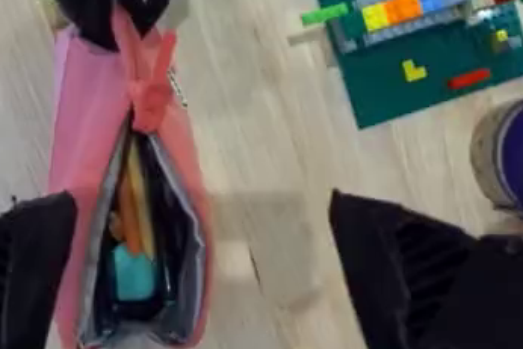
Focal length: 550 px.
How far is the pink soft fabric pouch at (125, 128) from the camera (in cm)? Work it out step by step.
True size: about 20.4 cm
Opposite edges: (120, 9), (135, 331)
Size in the image = sqrt((135 - 120)^2 + (331 - 9)^2) = 322 px
Depth = focal length * true size / size in the image = 550 * 20.4 / 322 = 34.8 cm
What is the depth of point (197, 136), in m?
0.41
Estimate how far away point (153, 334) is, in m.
0.36
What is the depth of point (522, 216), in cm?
43.6
